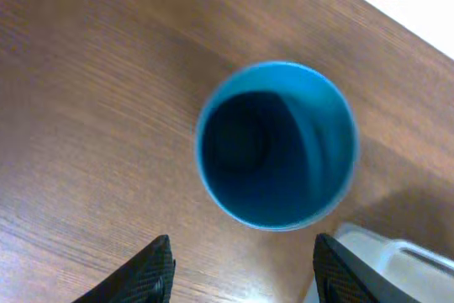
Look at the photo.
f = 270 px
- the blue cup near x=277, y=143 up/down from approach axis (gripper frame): 4.4 cm down
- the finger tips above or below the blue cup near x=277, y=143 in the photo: below
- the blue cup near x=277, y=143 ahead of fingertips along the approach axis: 18.6 cm
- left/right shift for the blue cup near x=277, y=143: 3.3 cm to the right
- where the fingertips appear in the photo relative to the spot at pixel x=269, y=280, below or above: above
